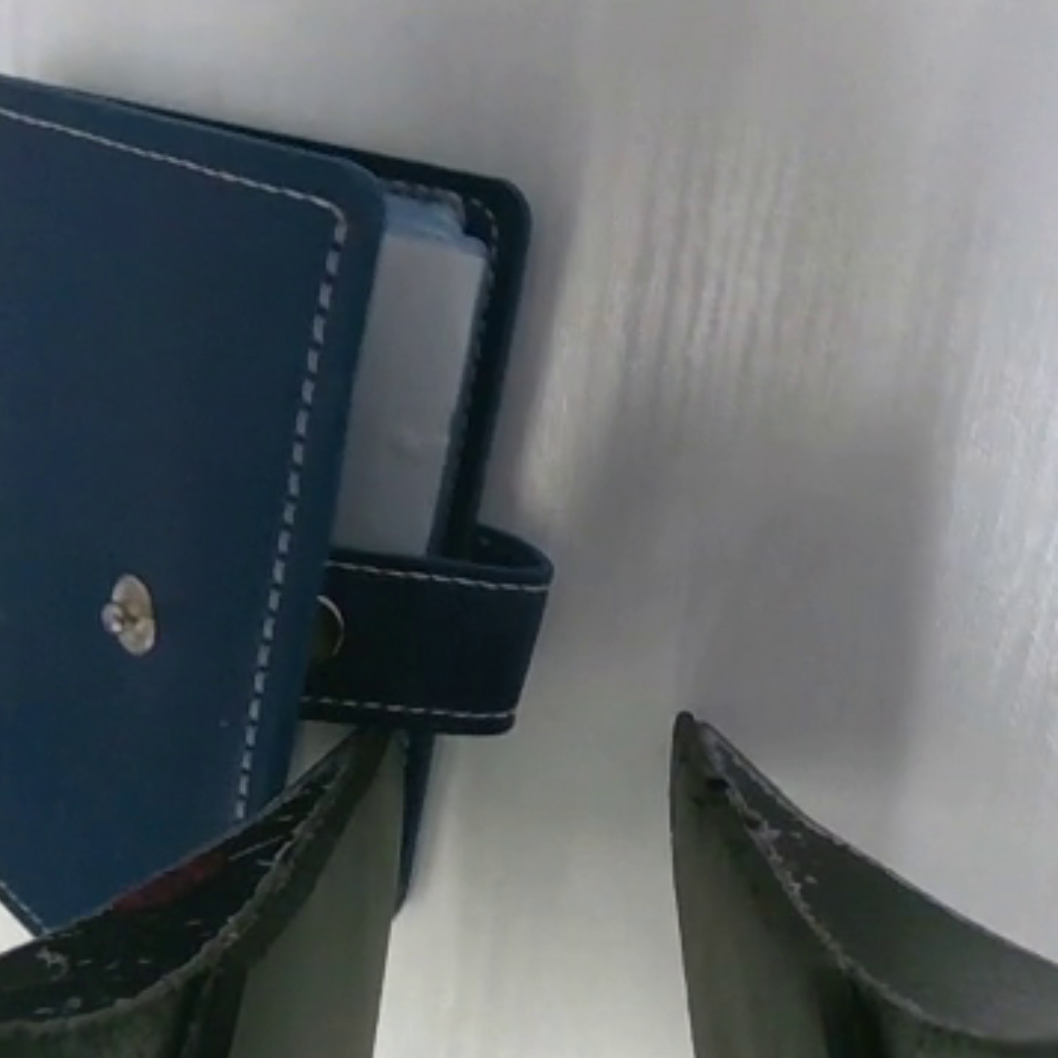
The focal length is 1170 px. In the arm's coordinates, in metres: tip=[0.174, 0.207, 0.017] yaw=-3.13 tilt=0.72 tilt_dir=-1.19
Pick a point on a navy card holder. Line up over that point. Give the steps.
Navy card holder: at (182, 285)
Where the gripper would land: (554, 733)
Error right in the image ≈ -0.026 m
Error up in the image ≈ 0.056 m
Image right, in the arm's axes = (cos(yaw), sin(yaw)) = (cos(-3.13), sin(-3.13)) = (-1.000, -0.012)
Image up, in the arm's axes = (-sin(yaw), cos(yaw)) = (0.012, -1.000)
Move = error right * image right + error up * image up = -0.026 * (-1.000, -0.012) + 0.056 * (0.012, -1.000) = (0.027, -0.056) m
New position = tip + move = (0.174, 0.207) + (0.027, -0.056) = (0.201, 0.151) m
Distance to move = sqrt(0.027^2 + (-0.056)^2) = 0.062 m
Lined up already (within 0.02 m)? 0.062 >= 0.02, so no
